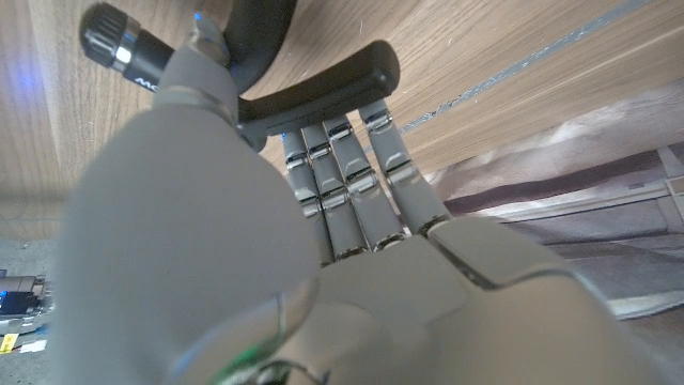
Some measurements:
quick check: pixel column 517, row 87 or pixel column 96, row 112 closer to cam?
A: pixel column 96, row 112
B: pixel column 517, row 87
A: pixel column 96, row 112
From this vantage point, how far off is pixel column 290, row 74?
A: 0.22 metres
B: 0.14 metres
A: 0.22 metres
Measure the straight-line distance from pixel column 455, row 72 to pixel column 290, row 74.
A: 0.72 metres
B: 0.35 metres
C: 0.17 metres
C: 0.17 metres
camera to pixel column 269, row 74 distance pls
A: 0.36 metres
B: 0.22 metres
B: 0.22 metres
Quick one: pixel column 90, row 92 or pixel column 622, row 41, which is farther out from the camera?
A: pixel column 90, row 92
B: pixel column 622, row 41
B: pixel column 622, row 41
